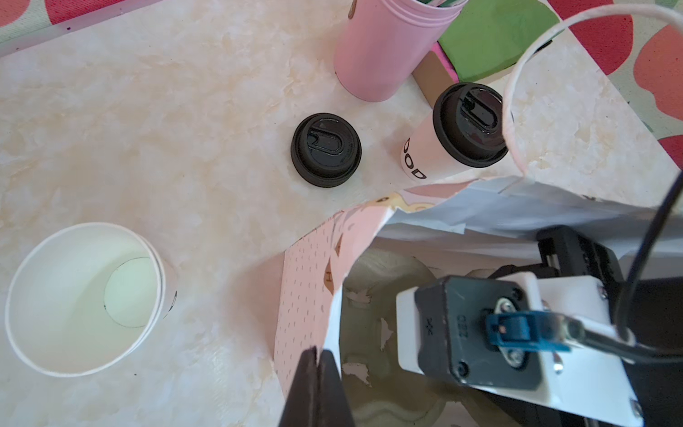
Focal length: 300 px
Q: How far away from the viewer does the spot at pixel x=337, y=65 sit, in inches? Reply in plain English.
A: In this image, the depth of the spot at pixel x=337, y=65 is roughly 16.1 inches.
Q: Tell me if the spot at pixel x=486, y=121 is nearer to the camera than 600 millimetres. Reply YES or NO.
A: YES
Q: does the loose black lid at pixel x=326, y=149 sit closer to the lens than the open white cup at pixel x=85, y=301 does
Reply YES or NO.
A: NO
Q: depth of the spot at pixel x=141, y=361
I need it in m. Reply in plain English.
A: In camera coordinates, the spot at pixel x=141, y=361 has a depth of 0.294 metres.
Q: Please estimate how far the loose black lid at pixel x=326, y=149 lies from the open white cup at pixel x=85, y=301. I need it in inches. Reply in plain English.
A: From the loose black lid at pixel x=326, y=149 to the open white cup at pixel x=85, y=301 it is 10.7 inches.
